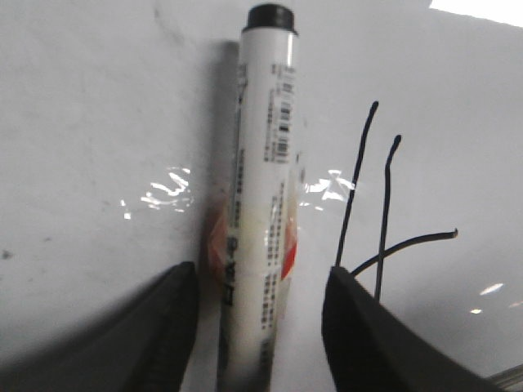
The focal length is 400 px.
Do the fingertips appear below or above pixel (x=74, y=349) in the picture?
above
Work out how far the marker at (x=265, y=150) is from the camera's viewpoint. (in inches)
4 inches
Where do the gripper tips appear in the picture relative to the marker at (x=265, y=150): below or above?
below
